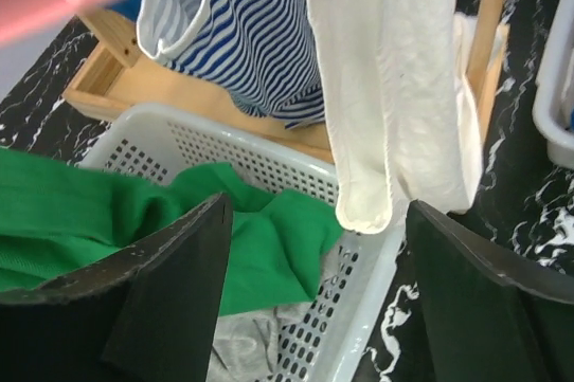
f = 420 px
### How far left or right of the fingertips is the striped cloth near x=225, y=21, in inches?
left 2.4 in

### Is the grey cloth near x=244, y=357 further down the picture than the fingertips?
yes

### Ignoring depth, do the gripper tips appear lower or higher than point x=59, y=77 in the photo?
lower

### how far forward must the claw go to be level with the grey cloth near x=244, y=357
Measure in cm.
2.5 cm

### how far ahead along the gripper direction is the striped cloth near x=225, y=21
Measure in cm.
16.3 cm

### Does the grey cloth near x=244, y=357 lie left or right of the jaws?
left

